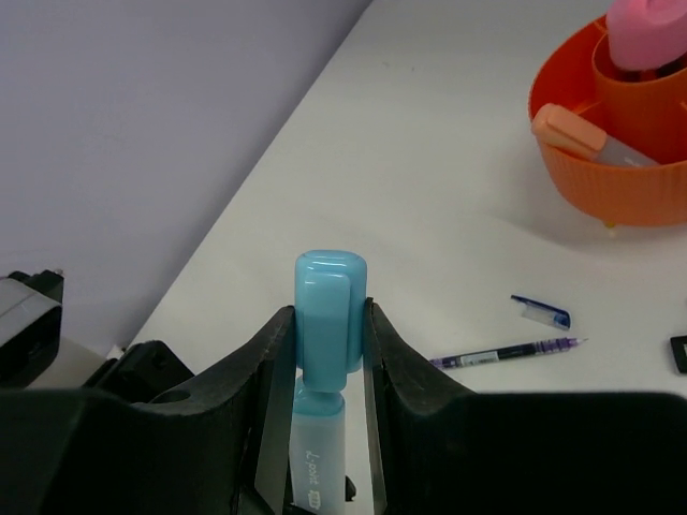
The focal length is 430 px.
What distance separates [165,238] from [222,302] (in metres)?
0.167

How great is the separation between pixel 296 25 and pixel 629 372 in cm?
62.7

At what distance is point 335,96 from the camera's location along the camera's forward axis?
24.44 inches

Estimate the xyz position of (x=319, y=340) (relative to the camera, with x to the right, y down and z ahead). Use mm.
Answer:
(-8, 26, 136)

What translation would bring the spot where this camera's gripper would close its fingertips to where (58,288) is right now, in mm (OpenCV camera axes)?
(-113, -8, 24)

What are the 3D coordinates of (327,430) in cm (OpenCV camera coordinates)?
(-0.6, 6.0, 14.9)

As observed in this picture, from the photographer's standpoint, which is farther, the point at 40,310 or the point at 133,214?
the point at 133,214

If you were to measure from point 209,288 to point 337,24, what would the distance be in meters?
0.471

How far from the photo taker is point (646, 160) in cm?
27.7

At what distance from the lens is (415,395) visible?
0.237ft

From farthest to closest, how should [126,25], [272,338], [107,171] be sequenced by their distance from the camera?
[107,171]
[126,25]
[272,338]

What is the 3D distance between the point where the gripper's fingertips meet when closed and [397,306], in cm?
26.3

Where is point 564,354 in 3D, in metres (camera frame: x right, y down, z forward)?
(0.161, 0.069, 0.310)

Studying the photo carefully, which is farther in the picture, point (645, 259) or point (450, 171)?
point (450, 171)

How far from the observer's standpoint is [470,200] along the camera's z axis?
0.413 metres

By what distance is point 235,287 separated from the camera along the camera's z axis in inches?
21.69

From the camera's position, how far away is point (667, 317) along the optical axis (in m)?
0.286

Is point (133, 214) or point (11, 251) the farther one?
point (133, 214)

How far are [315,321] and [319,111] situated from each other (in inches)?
21.60

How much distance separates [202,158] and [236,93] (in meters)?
0.108

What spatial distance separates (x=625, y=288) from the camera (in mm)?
307

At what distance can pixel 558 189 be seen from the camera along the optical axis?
33.2 cm

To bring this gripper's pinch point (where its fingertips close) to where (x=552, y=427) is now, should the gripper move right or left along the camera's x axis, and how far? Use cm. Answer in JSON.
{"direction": "right", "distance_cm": 2.1}

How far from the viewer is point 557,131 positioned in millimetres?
274

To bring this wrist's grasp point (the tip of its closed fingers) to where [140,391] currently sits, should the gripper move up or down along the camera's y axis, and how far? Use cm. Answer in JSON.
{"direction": "down", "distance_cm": 4.0}

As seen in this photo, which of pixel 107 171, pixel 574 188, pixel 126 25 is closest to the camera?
pixel 574 188

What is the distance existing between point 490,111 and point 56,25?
0.489 meters
